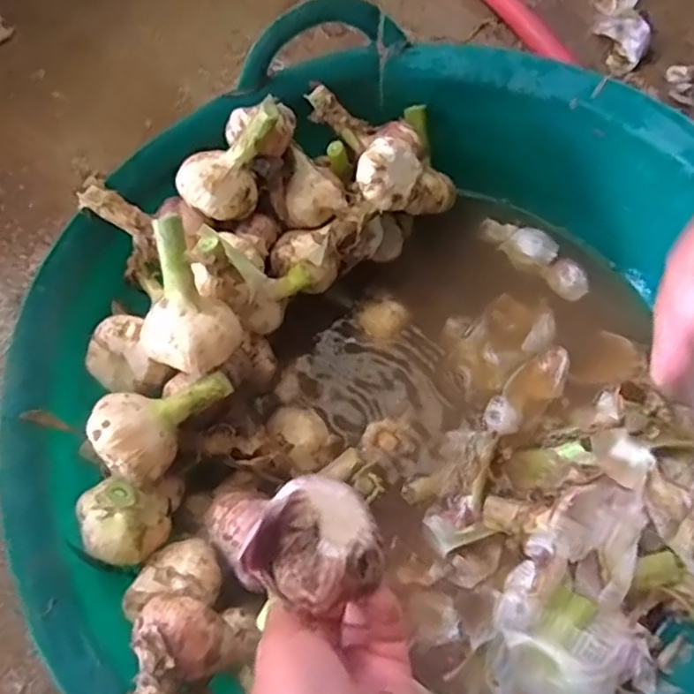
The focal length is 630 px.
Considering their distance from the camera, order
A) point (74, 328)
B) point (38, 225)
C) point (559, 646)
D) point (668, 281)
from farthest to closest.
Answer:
1. point (38, 225)
2. point (74, 328)
3. point (559, 646)
4. point (668, 281)

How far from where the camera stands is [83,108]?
73.8 cm

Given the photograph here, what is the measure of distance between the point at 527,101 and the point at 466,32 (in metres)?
0.33

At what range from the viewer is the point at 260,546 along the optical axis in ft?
0.93

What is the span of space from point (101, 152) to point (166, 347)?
1.314ft

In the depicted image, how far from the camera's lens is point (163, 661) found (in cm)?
34.1

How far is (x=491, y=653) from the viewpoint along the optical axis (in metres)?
0.43

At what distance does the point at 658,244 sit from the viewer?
0.52m

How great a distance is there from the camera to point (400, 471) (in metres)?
0.48

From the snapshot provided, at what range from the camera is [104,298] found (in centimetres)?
46.7

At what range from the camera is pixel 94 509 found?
1.289 feet

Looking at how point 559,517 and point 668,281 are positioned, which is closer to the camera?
point 668,281

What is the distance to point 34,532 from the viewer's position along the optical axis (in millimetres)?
384

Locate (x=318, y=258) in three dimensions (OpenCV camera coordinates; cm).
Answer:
(-2.2, -6.8, 48.8)

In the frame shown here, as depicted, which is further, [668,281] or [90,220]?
[90,220]

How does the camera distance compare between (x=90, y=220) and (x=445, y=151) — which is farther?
(x=445, y=151)

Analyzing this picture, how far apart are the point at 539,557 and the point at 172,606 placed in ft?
0.81

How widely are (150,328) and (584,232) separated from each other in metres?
0.38

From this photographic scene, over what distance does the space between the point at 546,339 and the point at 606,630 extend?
0.743 ft

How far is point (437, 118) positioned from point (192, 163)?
22.3cm

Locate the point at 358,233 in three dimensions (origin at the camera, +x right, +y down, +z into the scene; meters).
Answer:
(0.009, -0.090, 0.500)

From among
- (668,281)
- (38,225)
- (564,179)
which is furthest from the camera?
(38,225)

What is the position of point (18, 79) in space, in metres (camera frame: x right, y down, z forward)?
(-0.395, -0.322, 0.760)
